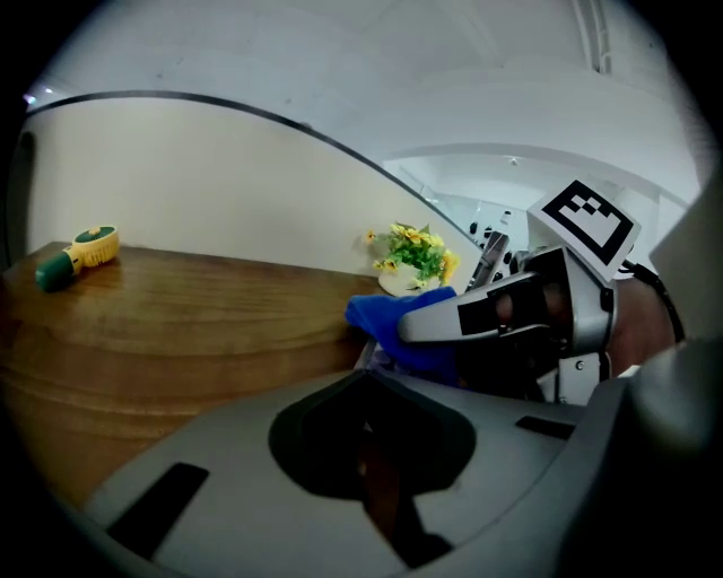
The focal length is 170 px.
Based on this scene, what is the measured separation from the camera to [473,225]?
3039mm

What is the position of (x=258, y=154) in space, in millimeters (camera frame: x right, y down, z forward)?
(-181, -228, 219)

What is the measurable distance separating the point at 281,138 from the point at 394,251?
32.4 centimetres

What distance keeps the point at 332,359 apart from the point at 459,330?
119mm

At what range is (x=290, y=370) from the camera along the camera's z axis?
0.426 ft

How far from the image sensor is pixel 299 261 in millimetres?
349

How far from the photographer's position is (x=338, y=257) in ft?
1.308

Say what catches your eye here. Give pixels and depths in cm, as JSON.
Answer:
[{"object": "cloth", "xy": [395, 321], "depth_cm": 14.6}]

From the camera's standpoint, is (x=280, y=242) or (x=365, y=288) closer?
(x=280, y=242)

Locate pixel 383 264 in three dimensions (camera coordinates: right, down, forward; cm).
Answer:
(4.2, -4.8, 36.4)

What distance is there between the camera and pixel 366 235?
1.240ft

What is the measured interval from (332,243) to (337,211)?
0.231 feet

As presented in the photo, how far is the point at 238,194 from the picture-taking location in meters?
0.233

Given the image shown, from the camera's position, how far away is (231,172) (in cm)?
20.9

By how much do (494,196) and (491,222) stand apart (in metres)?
0.538

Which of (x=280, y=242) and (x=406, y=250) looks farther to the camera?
(x=406, y=250)

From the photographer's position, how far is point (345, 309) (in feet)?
0.851

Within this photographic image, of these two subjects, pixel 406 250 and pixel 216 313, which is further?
pixel 406 250
